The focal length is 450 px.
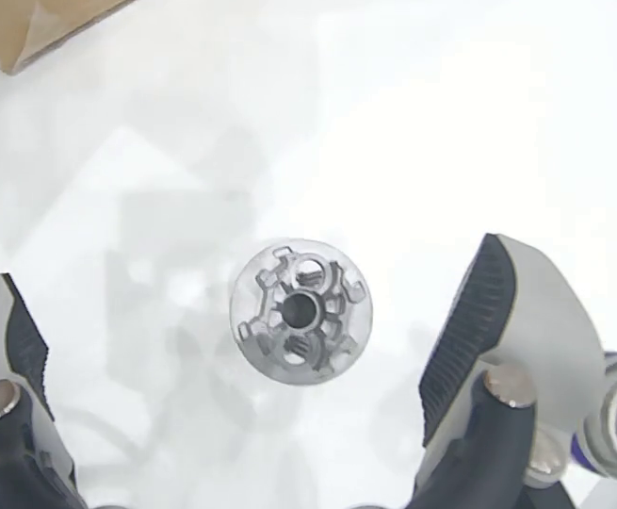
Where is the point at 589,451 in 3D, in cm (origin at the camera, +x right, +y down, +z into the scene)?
(9.5, 6.8, 16.6)

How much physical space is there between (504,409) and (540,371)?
1.2 cm

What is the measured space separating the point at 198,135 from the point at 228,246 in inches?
2.45

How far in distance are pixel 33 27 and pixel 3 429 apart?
0.667 ft

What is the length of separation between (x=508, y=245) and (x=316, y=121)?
0.170m

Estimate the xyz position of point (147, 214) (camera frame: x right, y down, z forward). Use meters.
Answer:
(-0.085, -0.018, 0.227)

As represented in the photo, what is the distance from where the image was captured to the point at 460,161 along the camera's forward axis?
10.46 inches

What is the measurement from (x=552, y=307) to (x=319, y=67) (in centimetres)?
20.3

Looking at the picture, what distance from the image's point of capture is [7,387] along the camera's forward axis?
7.8 cm

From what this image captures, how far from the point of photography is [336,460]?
238 mm

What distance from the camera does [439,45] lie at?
269 millimetres

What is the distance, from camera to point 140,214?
0.226 metres

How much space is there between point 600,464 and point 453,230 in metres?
0.128

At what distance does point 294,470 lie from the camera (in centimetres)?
23.3

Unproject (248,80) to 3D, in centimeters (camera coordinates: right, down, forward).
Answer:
(-3.5, -9.3, 24.3)

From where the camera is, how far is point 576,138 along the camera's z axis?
0.283 metres

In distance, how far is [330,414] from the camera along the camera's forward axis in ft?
0.783

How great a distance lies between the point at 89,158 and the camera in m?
0.223
